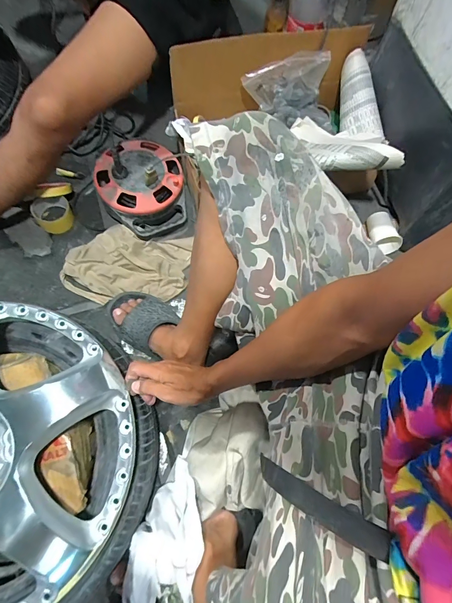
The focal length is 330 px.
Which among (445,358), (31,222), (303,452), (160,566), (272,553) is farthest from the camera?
(31,222)

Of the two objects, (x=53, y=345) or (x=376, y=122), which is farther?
(x=376, y=122)

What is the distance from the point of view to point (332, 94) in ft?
2.76

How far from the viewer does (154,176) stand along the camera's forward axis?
0.74 meters

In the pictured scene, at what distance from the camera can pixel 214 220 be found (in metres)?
0.45

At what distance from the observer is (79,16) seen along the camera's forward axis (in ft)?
3.28

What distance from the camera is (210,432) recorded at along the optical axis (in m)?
0.67

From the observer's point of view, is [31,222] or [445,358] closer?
[445,358]

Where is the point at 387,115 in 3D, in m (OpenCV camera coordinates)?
(0.360, -0.414, 0.729)

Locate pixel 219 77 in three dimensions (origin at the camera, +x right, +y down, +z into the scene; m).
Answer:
(-0.016, -0.535, 0.779)

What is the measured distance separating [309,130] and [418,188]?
0.28 meters

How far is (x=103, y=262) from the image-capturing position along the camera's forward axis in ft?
2.47

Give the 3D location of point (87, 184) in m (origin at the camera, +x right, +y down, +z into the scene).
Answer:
(-0.362, -0.305, 0.850)

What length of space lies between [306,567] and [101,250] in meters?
0.70

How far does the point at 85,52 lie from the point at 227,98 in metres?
0.37

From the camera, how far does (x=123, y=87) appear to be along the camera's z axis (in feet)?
2.12

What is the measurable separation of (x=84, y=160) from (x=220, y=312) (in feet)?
2.08

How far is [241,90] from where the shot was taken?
82.2 cm

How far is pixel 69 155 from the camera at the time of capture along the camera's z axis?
86.9cm

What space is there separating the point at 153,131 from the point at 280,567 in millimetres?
1013

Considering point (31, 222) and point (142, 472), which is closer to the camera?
point (142, 472)

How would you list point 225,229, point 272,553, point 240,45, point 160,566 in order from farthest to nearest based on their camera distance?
point 240,45 → point 160,566 → point 225,229 → point 272,553

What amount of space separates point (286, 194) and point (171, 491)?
0.54m
